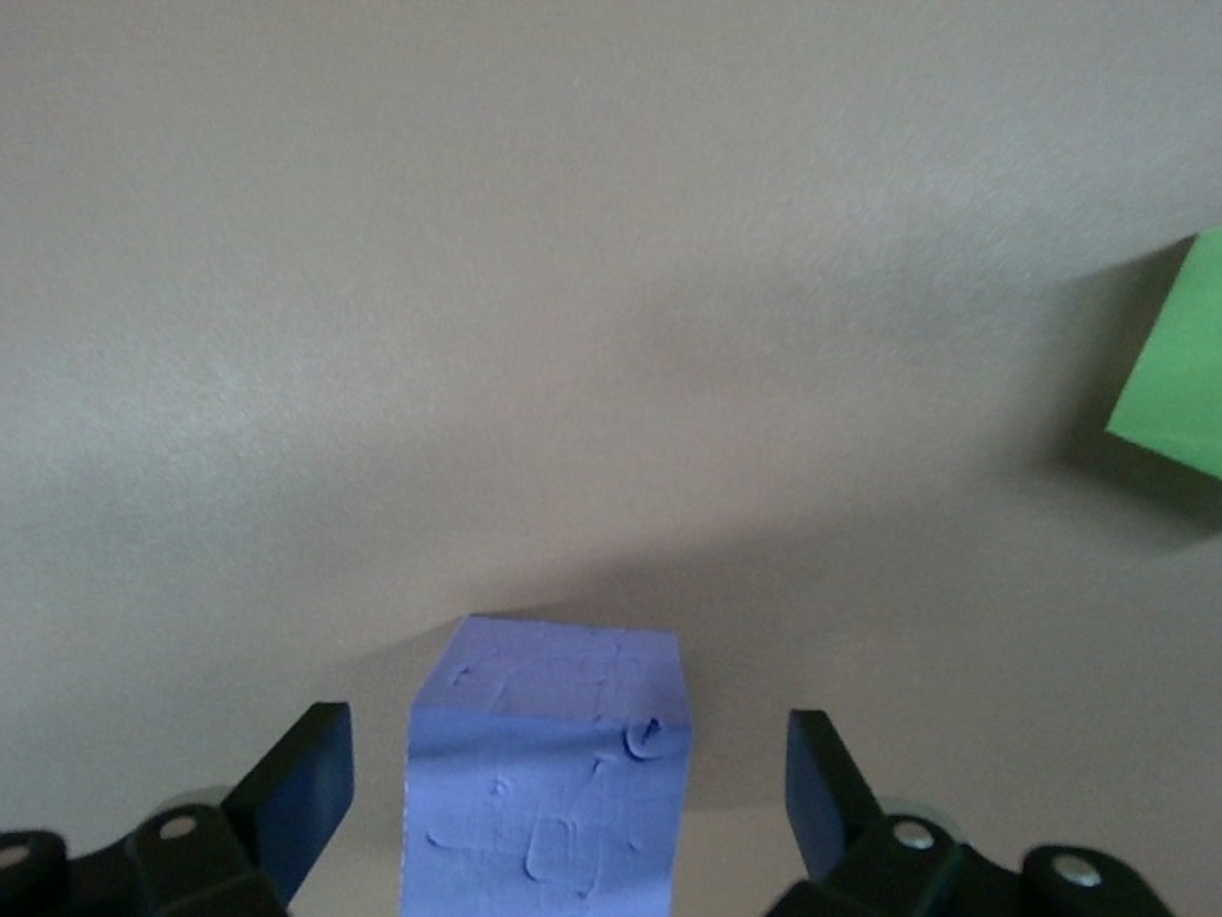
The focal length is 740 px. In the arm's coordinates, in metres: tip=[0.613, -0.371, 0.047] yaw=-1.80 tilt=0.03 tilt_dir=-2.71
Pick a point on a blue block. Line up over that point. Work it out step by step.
Blue block: pixel (548, 736)
Where the gripper would land: (570, 746)
Error right in the image ~ -0.005 m
Error up in the image ~ 0.006 m
Image right, in the arm's axes = (cos(yaw), sin(yaw)) = (cos(-1.80), sin(-1.80)) = (-0.227, -0.974)
Image up, in the arm's axes = (-sin(yaw), cos(yaw)) = (0.974, -0.227)
Move = error right * image right + error up * image up = -0.005 * (-0.227, -0.974) + 0.006 * (0.974, -0.227) = (0.007, 0.004) m
New position = tip + move = (0.613, -0.371) + (0.007, 0.004) = (0.620, -0.367) m
Length of the move = sqrt(0.007**2 + 0.004**2) = 0.008 m
Lined up before moving (within 0.02 m)? 0.008 < 0.02, so yes
